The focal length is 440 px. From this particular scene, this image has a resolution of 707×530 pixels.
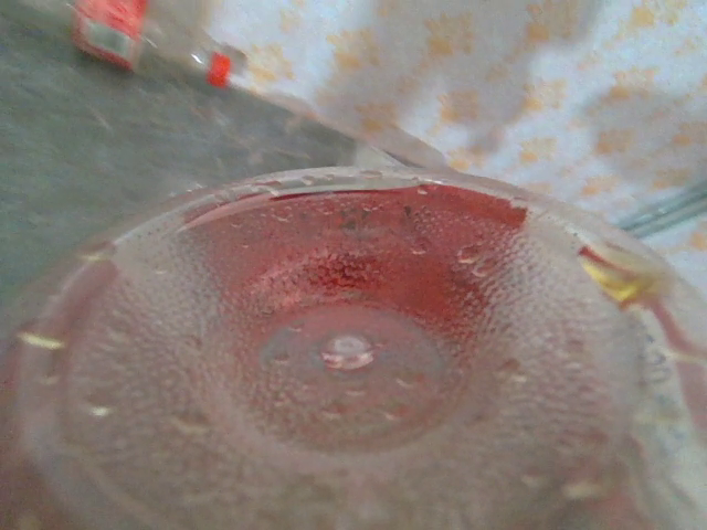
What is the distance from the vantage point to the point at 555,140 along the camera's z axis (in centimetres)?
55.7

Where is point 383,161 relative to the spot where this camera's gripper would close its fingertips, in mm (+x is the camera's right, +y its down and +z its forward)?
(38, -149, 381)

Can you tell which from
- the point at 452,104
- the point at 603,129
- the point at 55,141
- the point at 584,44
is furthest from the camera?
the point at 603,129

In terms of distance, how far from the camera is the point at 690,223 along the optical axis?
2.157 ft

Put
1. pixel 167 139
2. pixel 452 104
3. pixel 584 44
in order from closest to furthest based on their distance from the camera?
pixel 167 139 → pixel 584 44 → pixel 452 104

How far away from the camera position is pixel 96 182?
0.348 metres

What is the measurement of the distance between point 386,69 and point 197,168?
22.3cm

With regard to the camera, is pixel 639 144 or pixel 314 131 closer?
pixel 314 131

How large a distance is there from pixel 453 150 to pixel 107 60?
40.2 cm

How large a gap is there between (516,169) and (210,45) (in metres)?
0.420

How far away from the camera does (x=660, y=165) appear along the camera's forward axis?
1.969 feet

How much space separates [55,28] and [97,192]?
0.166 meters

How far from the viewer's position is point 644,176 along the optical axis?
2.034ft

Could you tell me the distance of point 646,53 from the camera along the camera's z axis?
1.455 feet

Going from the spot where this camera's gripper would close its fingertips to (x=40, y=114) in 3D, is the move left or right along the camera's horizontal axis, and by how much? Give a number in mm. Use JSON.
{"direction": "left", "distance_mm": 248}

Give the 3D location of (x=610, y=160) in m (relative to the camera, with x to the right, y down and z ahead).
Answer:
(0.359, -0.145, 0.590)

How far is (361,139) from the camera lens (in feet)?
1.792

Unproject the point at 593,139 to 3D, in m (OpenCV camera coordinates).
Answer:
(0.316, -0.163, 0.555)

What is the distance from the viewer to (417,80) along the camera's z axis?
0.472m

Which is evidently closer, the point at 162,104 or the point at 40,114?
the point at 40,114

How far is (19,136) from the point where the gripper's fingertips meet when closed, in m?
0.373

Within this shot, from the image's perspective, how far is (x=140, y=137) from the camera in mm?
384

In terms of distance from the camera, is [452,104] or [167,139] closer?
[167,139]

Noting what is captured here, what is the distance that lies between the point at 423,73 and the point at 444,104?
0.171 ft

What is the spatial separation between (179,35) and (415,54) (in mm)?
236

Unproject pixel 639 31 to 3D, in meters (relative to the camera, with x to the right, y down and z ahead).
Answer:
(0.285, -0.230, 0.422)
